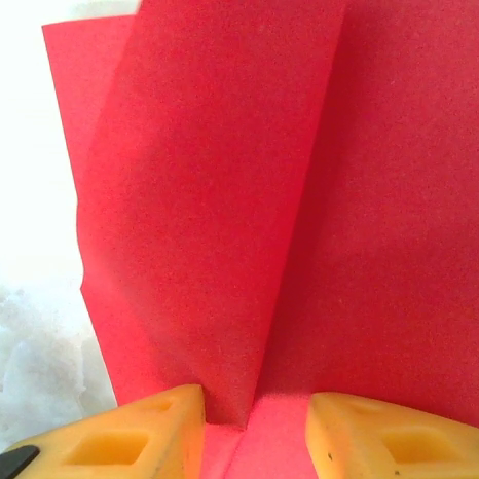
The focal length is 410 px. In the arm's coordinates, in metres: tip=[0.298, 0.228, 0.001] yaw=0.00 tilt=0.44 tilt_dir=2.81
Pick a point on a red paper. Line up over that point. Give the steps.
Red paper: at (410, 272)
Going straight down, the gripper lands at: (266, 403)
Error right in the image ≈ 0.028 m
Error up in the image ≈ 0.037 m
Image right, in the arm's axes = (cos(yaw), sin(yaw)) = (cos(0.00), sin(0.00)) = (1.000, 0.000)
Image up, in the arm's axes = (-sin(yaw), cos(yaw)) = (0.000, 1.000)
Move = error right × image right + error up × image up = 0.028 × (1.000, 0.000) + 0.037 × (0.000, 1.000) = (0.028, 0.037) m
New position = tip + move = (0.298, 0.228) + (0.028, 0.037) = (0.326, 0.265) m
Distance to move = √(0.028² + 0.037²) = 0.046 m
Lined up before moving (within 0.02 m)? 0.046 ≥ 0.02, so no
